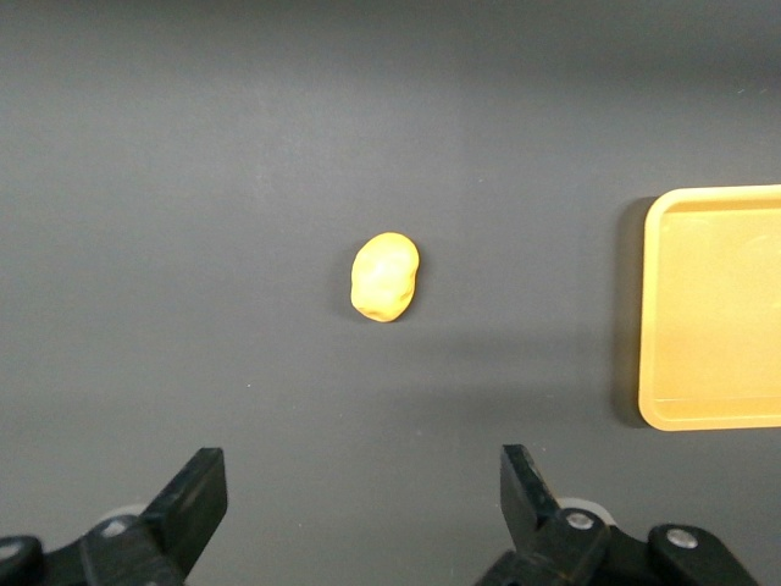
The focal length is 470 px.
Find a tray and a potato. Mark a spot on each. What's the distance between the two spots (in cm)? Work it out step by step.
Tray: at (715, 307), depth ≈ 52.4 cm
Potato: at (385, 276), depth ≈ 46.9 cm
Difference across the image ≈ 37.0 cm
Depth difference = 52.4 - 46.9 = 5.5 cm
Straight-line distance = sqrt(difference across the image^2 + depth difference^2) = sqrt(37.0^2 + 5.5^2) = 37.4 cm
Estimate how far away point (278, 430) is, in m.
0.55
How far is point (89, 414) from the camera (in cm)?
54.1
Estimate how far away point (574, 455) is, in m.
0.55
